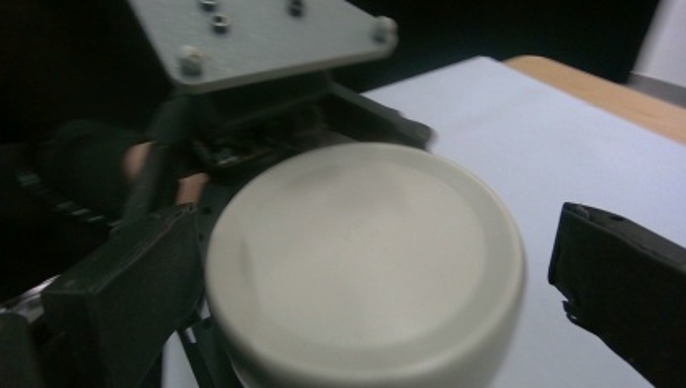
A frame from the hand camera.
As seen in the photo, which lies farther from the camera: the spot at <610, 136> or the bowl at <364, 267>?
The spot at <610, 136>.
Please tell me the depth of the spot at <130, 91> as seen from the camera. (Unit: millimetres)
941 mm.
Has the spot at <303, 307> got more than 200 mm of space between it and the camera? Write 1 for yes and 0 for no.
0
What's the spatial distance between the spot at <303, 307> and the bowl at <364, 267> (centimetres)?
1.5 cm.
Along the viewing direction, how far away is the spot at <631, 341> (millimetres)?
67 mm.
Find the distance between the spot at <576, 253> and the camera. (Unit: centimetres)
7.8 cm.
